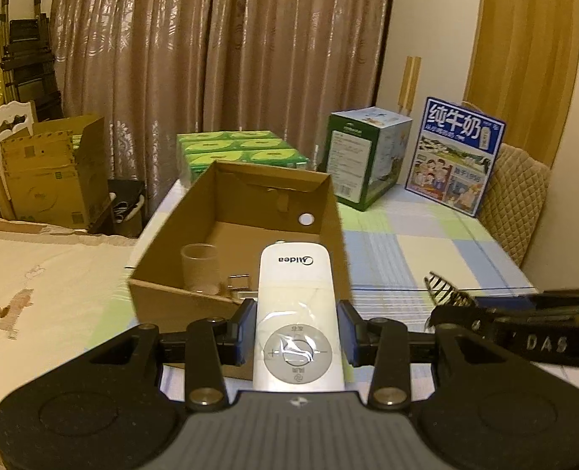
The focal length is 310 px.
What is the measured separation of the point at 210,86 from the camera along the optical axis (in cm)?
137.7

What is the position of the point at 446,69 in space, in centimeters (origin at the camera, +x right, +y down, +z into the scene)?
(50.2, -53.4, 82.0)

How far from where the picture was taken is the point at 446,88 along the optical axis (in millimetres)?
831

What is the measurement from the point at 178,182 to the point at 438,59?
91.3 centimetres

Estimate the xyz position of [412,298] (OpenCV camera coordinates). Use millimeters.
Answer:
(202, 105, 481)

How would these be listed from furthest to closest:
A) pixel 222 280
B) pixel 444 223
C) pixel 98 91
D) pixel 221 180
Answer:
pixel 98 91
pixel 444 223
pixel 221 180
pixel 222 280

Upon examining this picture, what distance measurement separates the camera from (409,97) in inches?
42.36

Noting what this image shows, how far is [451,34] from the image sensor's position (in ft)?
2.478

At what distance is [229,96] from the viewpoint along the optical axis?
1460mm

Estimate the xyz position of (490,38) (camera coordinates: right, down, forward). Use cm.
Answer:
(57.5, -56.6, 63.2)

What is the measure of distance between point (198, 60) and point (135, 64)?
362mm

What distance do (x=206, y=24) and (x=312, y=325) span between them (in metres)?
1.582

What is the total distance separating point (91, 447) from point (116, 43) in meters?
1.817

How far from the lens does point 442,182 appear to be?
2.561 feet

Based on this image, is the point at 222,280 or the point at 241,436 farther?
the point at 222,280

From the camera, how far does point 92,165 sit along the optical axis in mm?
1033

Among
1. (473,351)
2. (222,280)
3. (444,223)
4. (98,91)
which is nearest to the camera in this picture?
(473,351)

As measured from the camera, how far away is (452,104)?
677mm

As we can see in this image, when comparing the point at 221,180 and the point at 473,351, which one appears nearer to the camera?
the point at 473,351

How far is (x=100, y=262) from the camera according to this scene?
0.831 meters

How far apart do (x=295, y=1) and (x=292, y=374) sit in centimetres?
161.7

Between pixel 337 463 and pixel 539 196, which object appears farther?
pixel 539 196

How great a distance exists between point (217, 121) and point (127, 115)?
0.539 m
